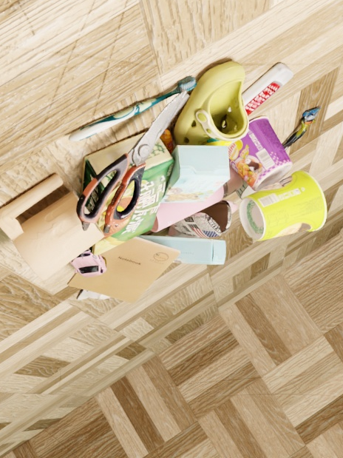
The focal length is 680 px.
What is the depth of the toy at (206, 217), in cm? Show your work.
Opposite edges: (170, 235), (235, 205)
True size ≈ 15.2 cm
Size in the image = √((235 − 170)² + (235 − 205)²) = 72 px
Depth = focal length × true size / size in the image = 680 × 15.2 / 72 = 143.6 cm
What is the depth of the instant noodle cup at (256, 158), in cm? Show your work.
Opposite edges: (249, 121), (282, 179)
True size ≈ 11.8 cm
Size in the image = √((282 − 249)² + (179 − 121)²) = 67 px
Depth = focal length × true size / size in the image = 680 × 11.8 / 67 = 119.8 cm
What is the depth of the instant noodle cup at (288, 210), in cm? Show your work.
Opposite edges: (244, 231), (323, 192)
True size ≈ 15.3 cm
Size in the image = √((323 − 244)² + (231 − 192)²) = 88 px
Depth = focal length × true size / size in the image = 680 × 15.3 / 88 = 118.2 cm
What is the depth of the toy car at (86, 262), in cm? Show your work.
Opposite edges: (78, 273), (101, 256)
True size ≈ 5.3 cm
Size in the image = √((101 − 78)² + (273 − 256)²) = 29 px
Depth = focal length × true size / size in the image = 680 × 5.3 / 29 = 124.3 cm
